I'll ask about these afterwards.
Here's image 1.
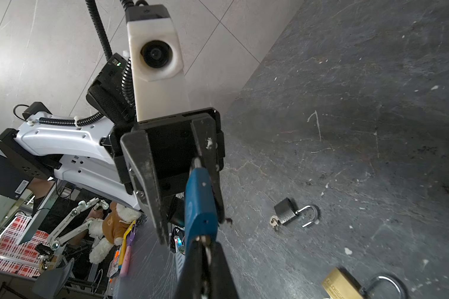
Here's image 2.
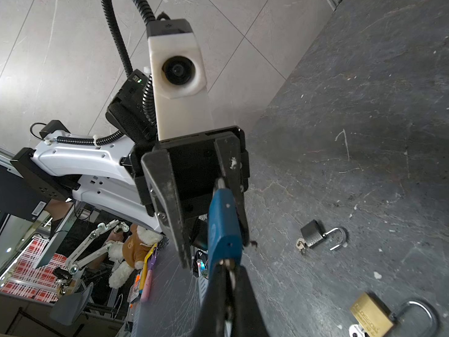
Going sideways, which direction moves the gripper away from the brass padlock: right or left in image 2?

Left.

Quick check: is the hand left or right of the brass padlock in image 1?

Left.

